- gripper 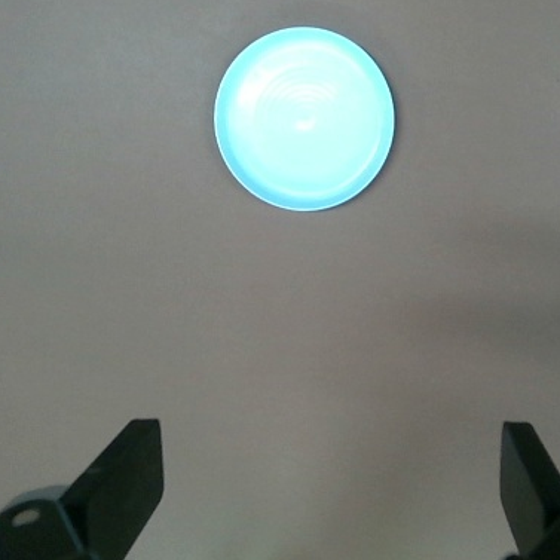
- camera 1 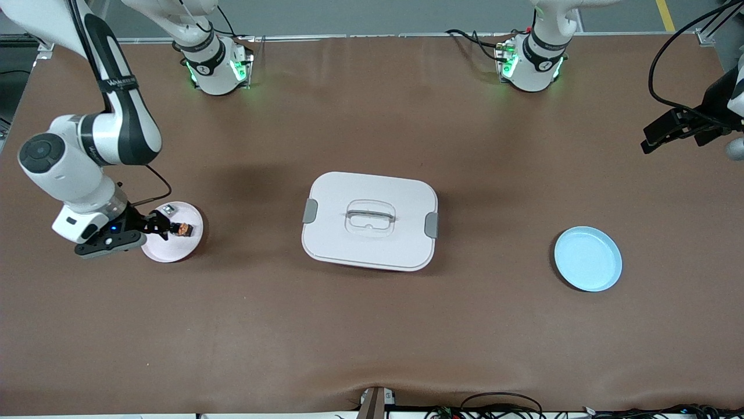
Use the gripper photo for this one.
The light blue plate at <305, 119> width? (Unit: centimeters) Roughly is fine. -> Around 19 centimeters
